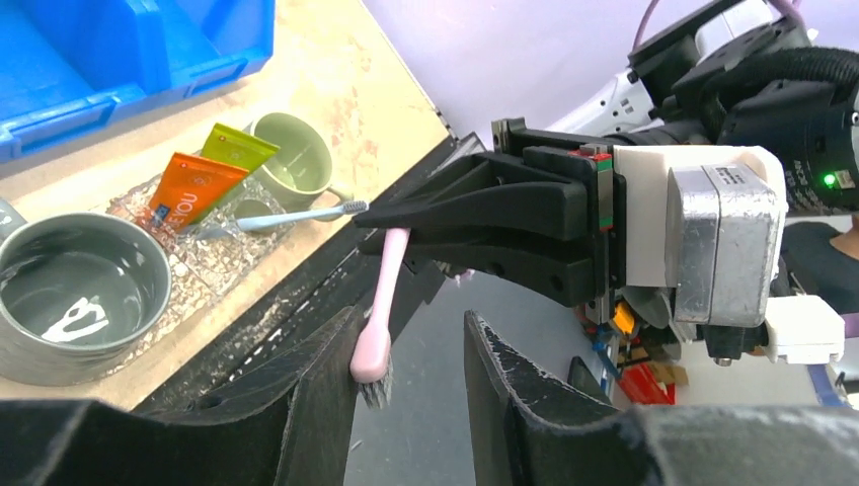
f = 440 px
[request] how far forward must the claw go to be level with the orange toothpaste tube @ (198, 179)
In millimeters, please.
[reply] That'd be 147 millimeters.
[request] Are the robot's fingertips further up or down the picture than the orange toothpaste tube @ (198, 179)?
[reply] In the picture, the robot's fingertips appear further down.
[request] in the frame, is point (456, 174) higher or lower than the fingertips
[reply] In the frame, point (456, 174) appears higher than the fingertips.
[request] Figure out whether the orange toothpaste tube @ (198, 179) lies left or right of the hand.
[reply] Left, that's it.
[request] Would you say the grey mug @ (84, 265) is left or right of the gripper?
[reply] Left.
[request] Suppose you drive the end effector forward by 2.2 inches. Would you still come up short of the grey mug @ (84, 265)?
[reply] Yes
